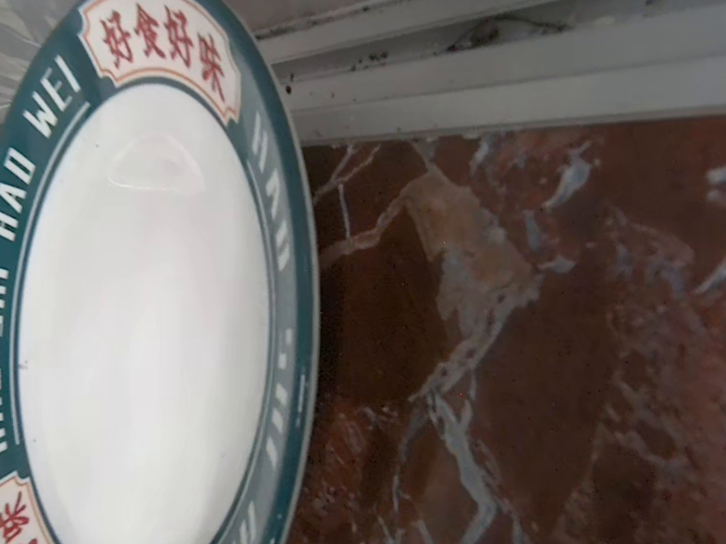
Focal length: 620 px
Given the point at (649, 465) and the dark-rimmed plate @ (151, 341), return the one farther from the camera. dark-rimmed plate @ (151, 341)
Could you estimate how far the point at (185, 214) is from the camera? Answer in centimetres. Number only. 18
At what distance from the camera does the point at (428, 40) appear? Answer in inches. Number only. 8
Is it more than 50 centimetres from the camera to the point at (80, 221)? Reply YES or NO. NO
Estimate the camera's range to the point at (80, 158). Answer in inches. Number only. 9
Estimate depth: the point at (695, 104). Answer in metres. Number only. 0.11
